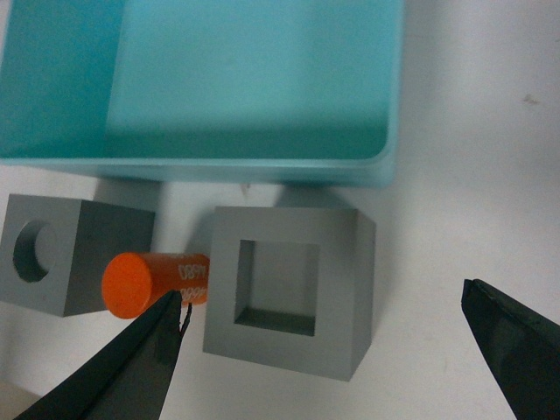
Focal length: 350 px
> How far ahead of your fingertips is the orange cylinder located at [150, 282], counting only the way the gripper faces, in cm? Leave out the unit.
10.3
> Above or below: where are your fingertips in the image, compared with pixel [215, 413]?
above
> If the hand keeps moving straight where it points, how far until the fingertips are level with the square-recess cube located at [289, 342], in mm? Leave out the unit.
52
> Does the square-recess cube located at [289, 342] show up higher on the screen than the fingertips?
no
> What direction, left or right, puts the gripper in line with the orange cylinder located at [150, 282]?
left
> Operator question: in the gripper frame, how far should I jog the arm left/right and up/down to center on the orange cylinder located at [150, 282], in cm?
9.6 to the left, 8.7 down
